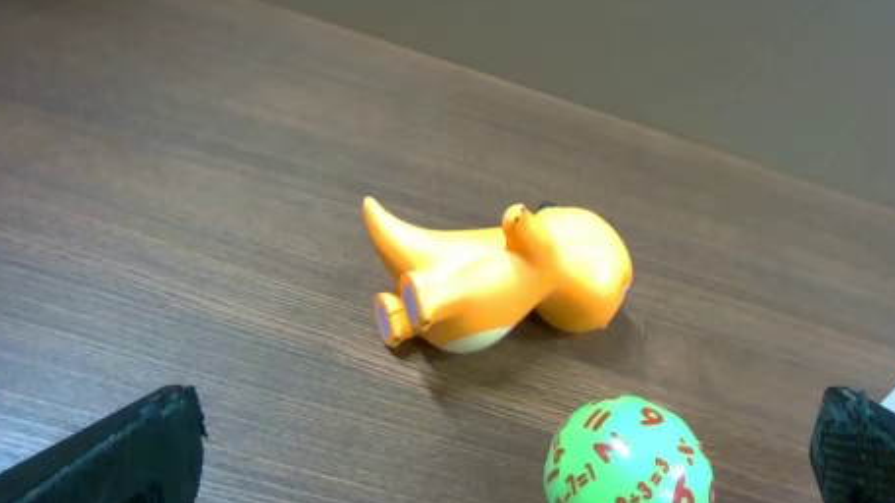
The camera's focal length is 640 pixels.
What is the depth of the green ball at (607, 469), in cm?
24.1
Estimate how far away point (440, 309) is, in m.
0.280
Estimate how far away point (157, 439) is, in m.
0.084
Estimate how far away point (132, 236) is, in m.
0.330
